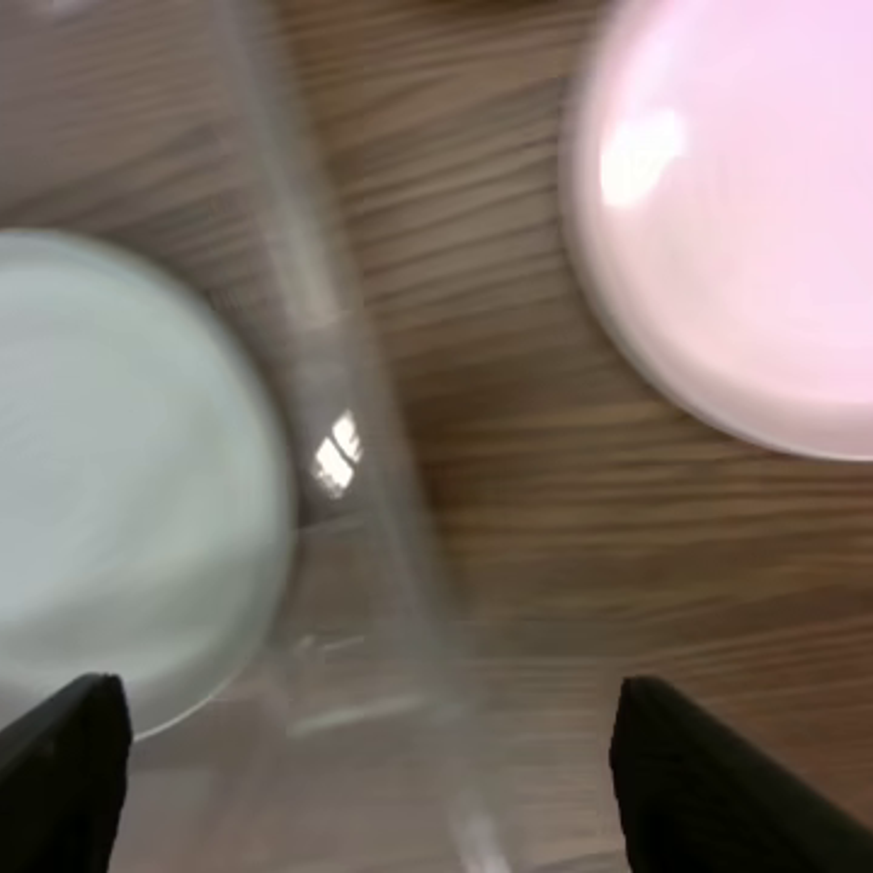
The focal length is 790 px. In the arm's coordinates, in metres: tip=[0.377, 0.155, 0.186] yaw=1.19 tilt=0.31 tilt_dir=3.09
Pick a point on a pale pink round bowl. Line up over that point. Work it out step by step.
Pale pink round bowl: pixel (857, 158)
Going straight down, the gripper lands at: (415, 455)
Error right in the image ≈ 0.141 m
Error up in the image ≈ 0.102 m
Image right, in the arm's axes = (cos(yaw), sin(yaw)) = (cos(1.19), sin(1.19)) = (0.372, 0.928)
Image up, in the arm's axes = (-sin(yaw), cos(yaw)) = (-0.928, 0.372)
Move = error right × image right + error up × image up = 0.141 × (0.372, 0.928) + 0.102 × (-0.928, 0.372) = (-0.042, 0.169) m
New position = tip + move = (0.377, 0.155) + (-0.042, 0.169) = (0.335, 0.324) m
Length of the move = √((-0.042)² + 0.169²) = 0.174 m
Already lined up (within 0.02 m)? 0.174 ≥ 0.02, so no
